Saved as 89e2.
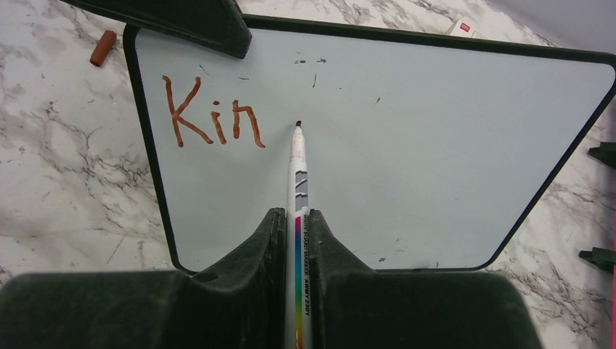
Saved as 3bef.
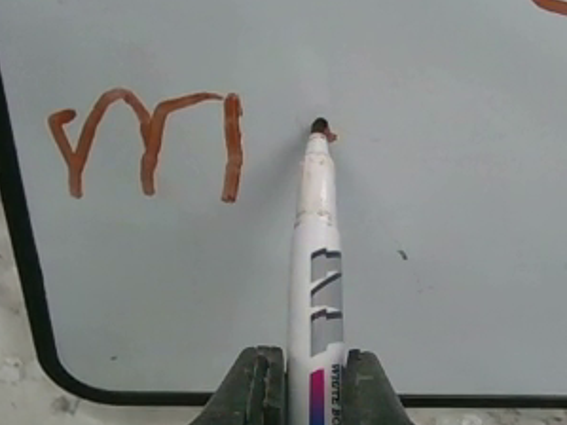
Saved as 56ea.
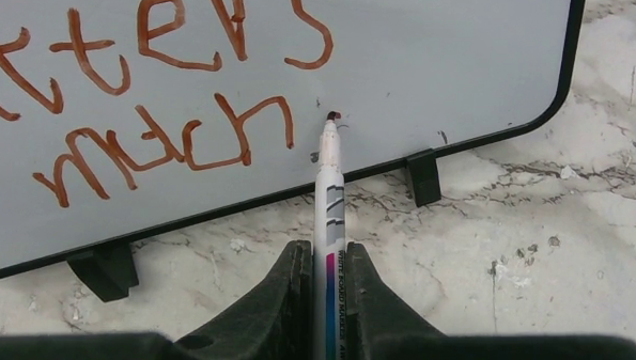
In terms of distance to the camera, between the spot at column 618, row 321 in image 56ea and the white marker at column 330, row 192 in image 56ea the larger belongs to the spot at column 618, row 321 in image 56ea.
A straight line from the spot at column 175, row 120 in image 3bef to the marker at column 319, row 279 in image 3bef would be 6 centimetres long.
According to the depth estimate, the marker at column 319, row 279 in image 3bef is 15 centimetres from the camera.
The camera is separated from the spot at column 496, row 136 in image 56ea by 21 centimetres.
